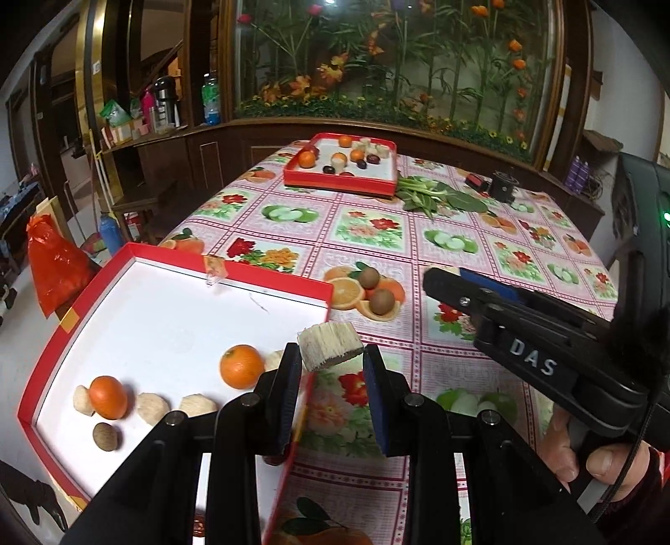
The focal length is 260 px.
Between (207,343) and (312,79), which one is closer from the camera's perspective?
(207,343)

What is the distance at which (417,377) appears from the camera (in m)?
0.199

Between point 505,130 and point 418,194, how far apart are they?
47.28 inches

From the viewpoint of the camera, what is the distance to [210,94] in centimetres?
98.8

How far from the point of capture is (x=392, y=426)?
7.0 centimetres

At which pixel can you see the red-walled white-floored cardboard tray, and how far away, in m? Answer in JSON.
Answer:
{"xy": [171, 255], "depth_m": 0.246}

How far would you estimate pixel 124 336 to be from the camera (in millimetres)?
187

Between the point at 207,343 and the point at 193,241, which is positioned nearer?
the point at 207,343

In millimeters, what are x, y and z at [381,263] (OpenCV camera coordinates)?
(58, -24, 302)

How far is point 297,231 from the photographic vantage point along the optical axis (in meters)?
0.338

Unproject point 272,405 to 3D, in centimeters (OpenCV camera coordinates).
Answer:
(-2.0, 4.1, 7.9)

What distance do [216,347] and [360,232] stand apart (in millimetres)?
235

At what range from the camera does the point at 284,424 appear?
0.076 m

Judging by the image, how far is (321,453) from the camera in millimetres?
152

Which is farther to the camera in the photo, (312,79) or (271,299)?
(312,79)

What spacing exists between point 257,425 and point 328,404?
119 mm

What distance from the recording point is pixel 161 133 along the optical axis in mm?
1091

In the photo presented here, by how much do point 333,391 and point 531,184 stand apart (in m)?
1.554
